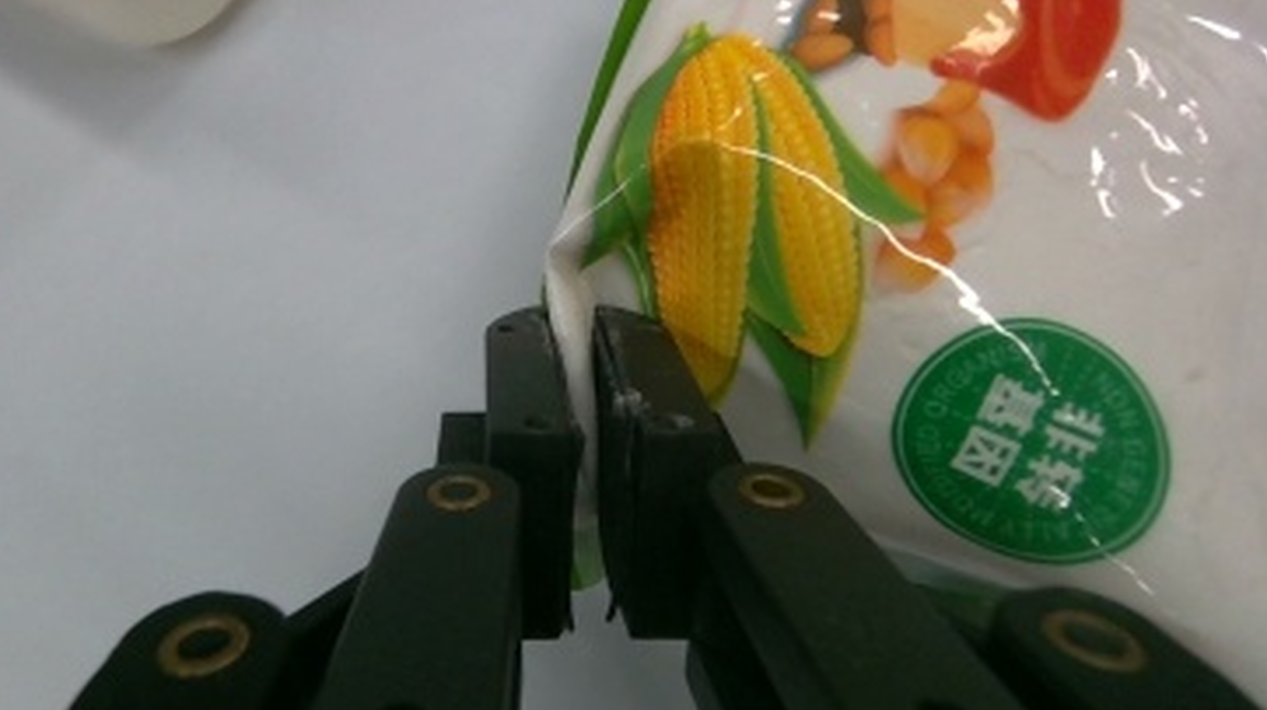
Sliding the snack bag at pixel (995, 194) over to the round green seal would move it in the image in this vertical direction: down.
Horizontal centring requires the snack bag at pixel (995, 194) to move toward the left.
